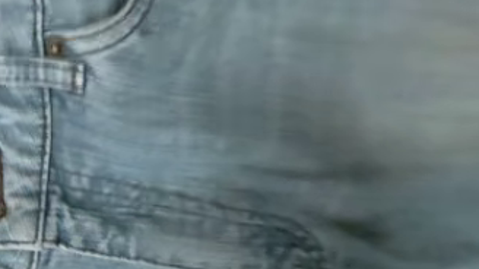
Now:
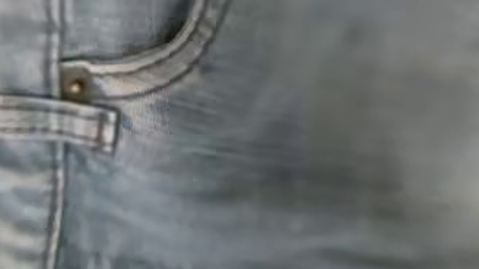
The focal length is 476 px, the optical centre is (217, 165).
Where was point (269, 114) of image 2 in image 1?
[196, 65]
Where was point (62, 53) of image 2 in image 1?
[44, 25]
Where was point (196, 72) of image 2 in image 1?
[136, 33]
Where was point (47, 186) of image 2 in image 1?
[39, 120]
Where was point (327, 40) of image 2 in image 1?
[234, 9]
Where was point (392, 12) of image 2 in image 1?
out of view
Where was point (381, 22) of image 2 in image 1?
out of view
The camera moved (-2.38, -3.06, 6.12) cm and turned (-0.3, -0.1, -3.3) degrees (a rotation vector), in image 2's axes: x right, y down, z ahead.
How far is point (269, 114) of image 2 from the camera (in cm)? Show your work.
Same point in image 1: (196, 65)
Lens distortion: small
With the camera's turn undone = (196, 65) rotated by (0.3, 0.1, 3.3) degrees = (203, 61)
Shift in x = 203 - 269 = -66 px
Pixels from centre = 203 - 217 = -14 px
Depth = (focal length × move right - pixels from centre × move ahead) / shift = (476 × (-2.38) - (-14) × 6.12) / (-66) = (-1132.88 - (-85.68)) / (-66) = -1047.2 / (-66) = 15.9 cm
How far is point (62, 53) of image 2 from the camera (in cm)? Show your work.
Same point in image 1: (44, 25)
Lens distortion: small
With the camera's turn undone = (44, 25) rotated by (0.3, 0.1, 3.3) degrees = (53, 13)
Shift in y = 13 - 53 = -40 px
Pixels from centre = 13 - 165 = -152 px
Depth = (focal length × move down - pixels from centre × move ahead) / shift = (476 × (-3.06) - (-152) × 6.12) / (-40) = (-1456.56 - (-930.24)) / (-40) = -526.32 / (-40) = 13.2 cm
